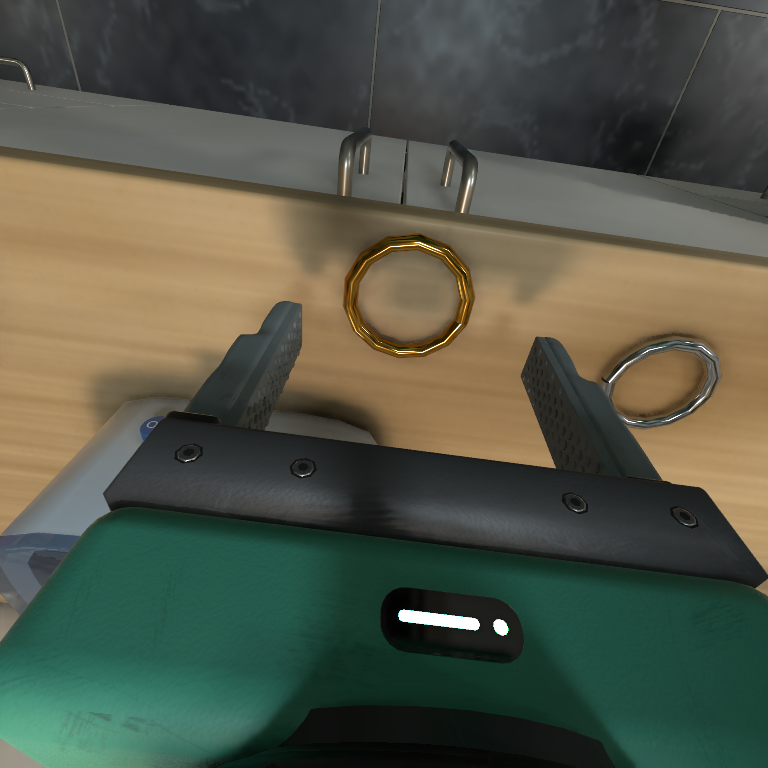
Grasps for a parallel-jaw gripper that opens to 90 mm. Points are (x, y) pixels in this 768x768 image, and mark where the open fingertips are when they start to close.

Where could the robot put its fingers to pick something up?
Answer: [[321, 297], [495, 297]]

